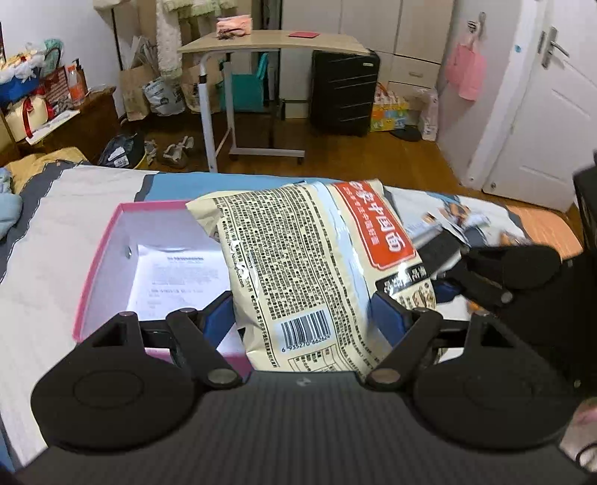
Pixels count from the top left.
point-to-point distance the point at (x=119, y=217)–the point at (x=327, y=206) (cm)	31
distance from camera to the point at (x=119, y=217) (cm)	33
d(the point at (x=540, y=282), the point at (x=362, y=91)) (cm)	151
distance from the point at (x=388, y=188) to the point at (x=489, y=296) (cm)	45
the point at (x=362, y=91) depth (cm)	138
